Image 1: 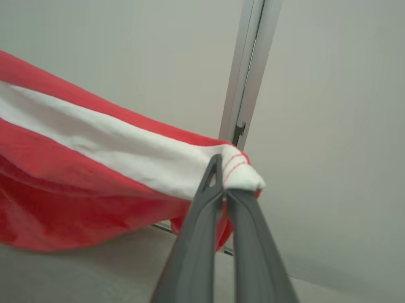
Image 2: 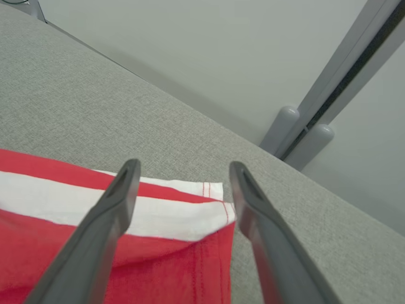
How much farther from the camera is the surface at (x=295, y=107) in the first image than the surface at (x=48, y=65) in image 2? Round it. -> 0.14 m
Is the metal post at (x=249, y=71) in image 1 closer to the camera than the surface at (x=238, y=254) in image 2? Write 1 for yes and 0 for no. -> 0
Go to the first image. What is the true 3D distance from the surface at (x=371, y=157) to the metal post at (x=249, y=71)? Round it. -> 0.31 m
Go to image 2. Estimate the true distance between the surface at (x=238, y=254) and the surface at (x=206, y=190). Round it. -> 0.06 m
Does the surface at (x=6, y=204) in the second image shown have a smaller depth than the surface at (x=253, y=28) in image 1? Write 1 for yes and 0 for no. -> 1
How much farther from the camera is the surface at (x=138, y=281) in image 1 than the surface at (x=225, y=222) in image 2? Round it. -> 0.10 m
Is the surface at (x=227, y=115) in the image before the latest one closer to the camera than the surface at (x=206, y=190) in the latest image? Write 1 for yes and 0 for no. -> 0
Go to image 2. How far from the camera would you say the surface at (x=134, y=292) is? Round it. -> 0.14 m
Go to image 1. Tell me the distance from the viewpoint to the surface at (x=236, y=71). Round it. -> 0.42 m
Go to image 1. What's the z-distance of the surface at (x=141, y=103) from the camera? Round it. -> 0.53 m
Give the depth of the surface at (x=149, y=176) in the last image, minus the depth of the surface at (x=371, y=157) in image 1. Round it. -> -0.19 m
